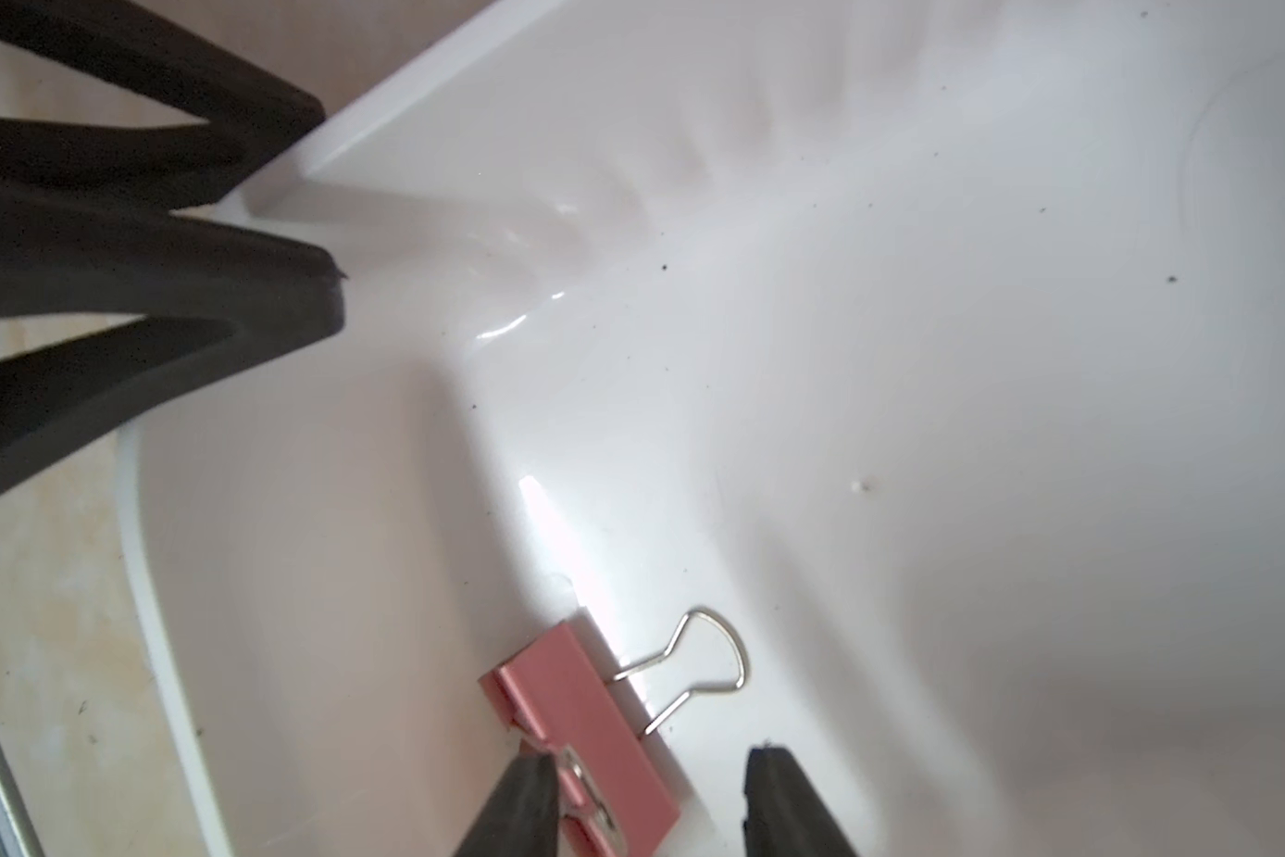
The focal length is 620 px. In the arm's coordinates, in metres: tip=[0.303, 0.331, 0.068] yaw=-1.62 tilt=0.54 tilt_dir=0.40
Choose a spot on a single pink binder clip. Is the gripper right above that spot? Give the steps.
Single pink binder clip: pixel (587, 739)
Going straight down, the gripper lands at: (703, 682)
Gap right in the picture ~ -0.024 m
Gap up in the picture ~ -0.011 m
Picture right, in the arm's axes = (cos(yaw), sin(yaw)) = (cos(-1.62), sin(-1.62)) = (-0.049, -0.999)
Picture up, in the arm's axes = (-sin(yaw), cos(yaw)) = (0.999, -0.049)
Move = gap right * picture right + gap up * picture up = -0.024 * (-0.049, -0.999) + (-0.011) * (0.999, -0.049) = (-0.010, 0.025) m
Target = tip + move = (0.303, 0.331) + (-0.010, 0.025) = (0.293, 0.356) m
Distance to move = sqrt((-0.010)**2 + 0.025**2) = 0.027 m
Lined up (within 0.02 m)? 0.027 >= 0.02, so no
